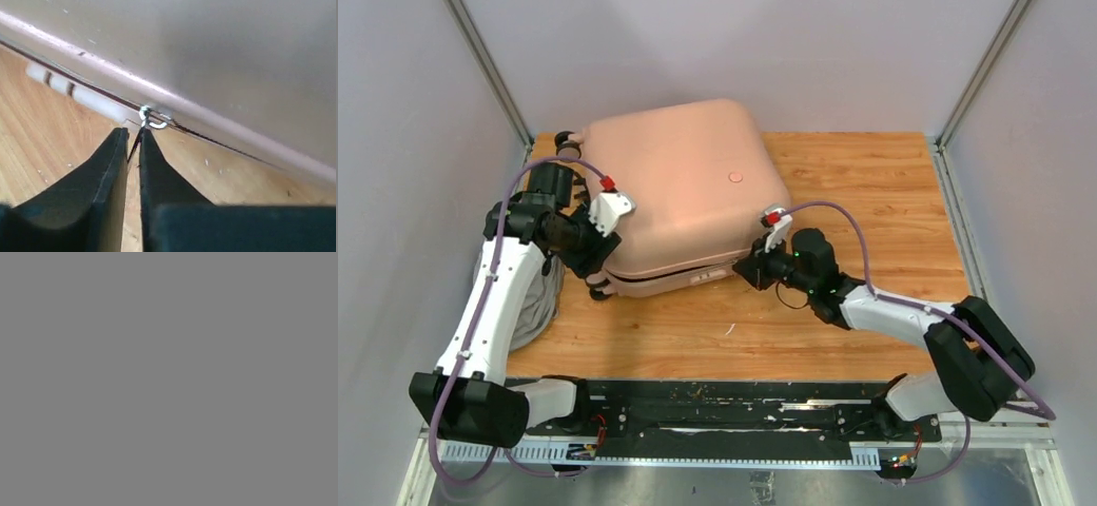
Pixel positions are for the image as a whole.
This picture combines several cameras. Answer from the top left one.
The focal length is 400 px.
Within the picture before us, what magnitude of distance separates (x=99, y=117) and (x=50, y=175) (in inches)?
2.19

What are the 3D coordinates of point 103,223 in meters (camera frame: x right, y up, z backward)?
(-0.010, -0.015, -0.064)

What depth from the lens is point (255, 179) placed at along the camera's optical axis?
246 mm

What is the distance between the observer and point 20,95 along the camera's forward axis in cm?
31.7

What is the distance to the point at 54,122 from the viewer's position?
0.301 meters

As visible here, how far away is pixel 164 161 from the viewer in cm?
10.8

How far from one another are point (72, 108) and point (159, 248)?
27.6 cm

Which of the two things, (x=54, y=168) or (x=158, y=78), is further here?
(x=54, y=168)

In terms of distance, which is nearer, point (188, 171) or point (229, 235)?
point (229, 235)

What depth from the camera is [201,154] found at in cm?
26.0

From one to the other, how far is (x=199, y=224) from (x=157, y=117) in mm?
98

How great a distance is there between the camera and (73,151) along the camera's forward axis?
28.9 cm

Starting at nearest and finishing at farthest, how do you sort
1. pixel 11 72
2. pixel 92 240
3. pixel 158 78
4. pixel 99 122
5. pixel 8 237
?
1. pixel 8 237
2. pixel 92 240
3. pixel 158 78
4. pixel 99 122
5. pixel 11 72

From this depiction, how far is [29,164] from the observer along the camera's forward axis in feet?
0.979

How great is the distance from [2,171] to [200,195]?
25.5 centimetres

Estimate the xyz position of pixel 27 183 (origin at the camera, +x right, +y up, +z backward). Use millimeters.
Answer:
(-104, -43, -295)

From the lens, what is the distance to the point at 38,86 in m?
0.314
